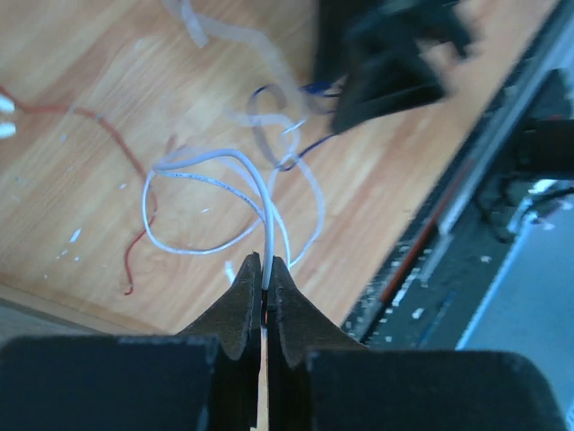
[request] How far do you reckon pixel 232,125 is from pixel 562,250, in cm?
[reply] roughly 49.8 centimetres
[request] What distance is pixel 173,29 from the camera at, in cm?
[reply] roughly 22.9 centimetres
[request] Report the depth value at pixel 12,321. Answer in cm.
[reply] roughly 18.1 centimetres
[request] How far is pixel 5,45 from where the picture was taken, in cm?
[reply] roughly 18.6 centimetres
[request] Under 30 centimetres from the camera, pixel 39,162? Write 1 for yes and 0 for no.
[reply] 1
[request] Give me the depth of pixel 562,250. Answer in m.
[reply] roughly 0.530 metres
